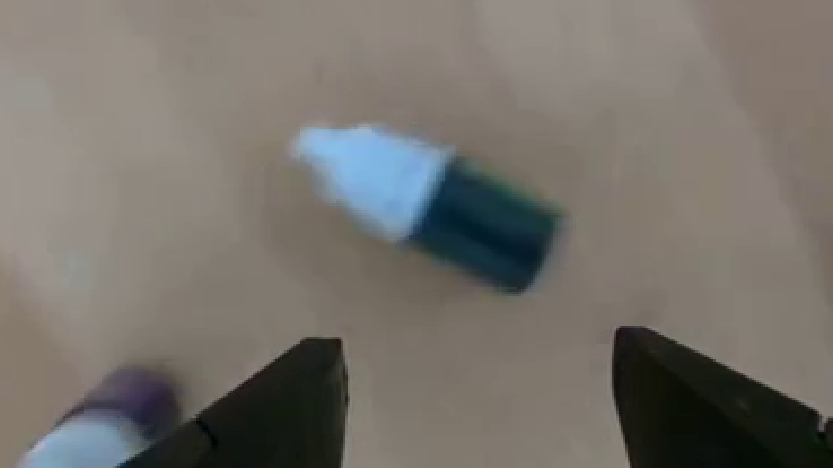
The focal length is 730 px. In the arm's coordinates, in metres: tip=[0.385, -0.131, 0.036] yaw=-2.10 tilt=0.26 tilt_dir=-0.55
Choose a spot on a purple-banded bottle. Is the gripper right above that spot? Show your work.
Purple-banded bottle: pixel (93, 430)
Spot straight below the gripper: (464, 301)
Gap right in the picture ~ -0.066 m
Gap up in the picture ~ -0.019 m
Picture right, in the arm's axes = (cos(yaw), sin(yaw)) = (cos(-2.10), sin(-2.10)) = (-0.505, -0.863)
Picture up, in the arm's axes = (-sin(yaw), cos(yaw)) = (0.863, -0.505)
Move = gap right * picture right + gap up * picture up = -0.066 * (-0.505, -0.863) + (-0.019) * (0.863, -0.505) = (0.017, 0.067) m
Goal = tip + move = (0.385, -0.131) + (0.017, 0.067) = (0.402, -0.064) m
Length of the move = sqrt(0.017**2 + 0.067**2) = 0.069 m
Lined up (within 0.02 m)? 0.069 >= 0.02, so no
